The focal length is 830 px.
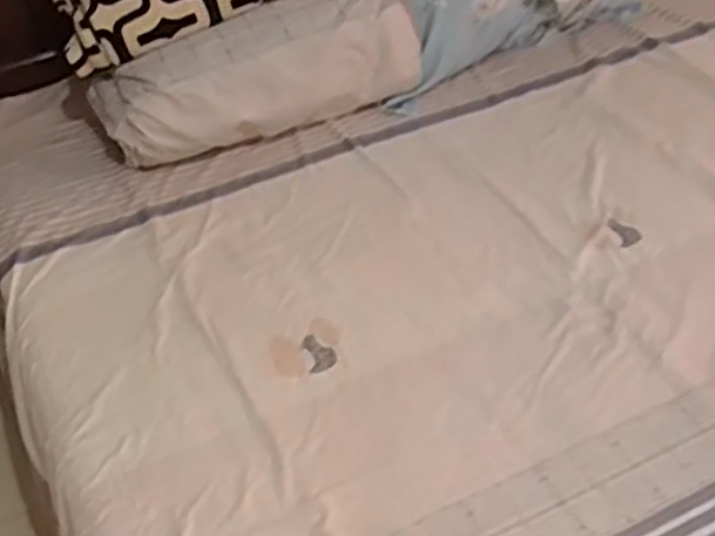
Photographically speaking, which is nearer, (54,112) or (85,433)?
(85,433)

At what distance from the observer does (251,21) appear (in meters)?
1.525

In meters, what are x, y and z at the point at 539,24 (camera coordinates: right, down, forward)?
(0.371, -0.504, 1.777)

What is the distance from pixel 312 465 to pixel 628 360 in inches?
19.42

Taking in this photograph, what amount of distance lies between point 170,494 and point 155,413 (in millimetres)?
134

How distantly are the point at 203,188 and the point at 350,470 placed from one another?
64.4 cm

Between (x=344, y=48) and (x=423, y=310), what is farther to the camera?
(x=344, y=48)

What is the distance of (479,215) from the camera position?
4.855 feet

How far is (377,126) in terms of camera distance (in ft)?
5.383

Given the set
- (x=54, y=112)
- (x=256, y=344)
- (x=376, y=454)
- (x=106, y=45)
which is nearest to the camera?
(x=376, y=454)

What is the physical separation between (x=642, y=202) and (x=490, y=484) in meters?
0.629

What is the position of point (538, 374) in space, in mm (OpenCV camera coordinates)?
(260, 156, 1257)

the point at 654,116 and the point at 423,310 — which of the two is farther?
the point at 654,116

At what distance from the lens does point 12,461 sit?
162.1 centimetres

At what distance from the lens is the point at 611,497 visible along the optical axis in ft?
3.707

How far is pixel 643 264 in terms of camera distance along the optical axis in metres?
1.412

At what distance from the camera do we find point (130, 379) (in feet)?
4.097

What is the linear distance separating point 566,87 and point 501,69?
13.9 centimetres

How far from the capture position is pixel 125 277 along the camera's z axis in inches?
54.21

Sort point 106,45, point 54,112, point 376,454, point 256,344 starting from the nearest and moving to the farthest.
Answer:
point 376,454 < point 256,344 < point 106,45 < point 54,112

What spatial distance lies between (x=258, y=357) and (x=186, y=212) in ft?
1.157

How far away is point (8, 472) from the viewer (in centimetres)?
163.2

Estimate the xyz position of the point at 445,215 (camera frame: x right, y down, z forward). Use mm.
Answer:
(151, -92, 1482)
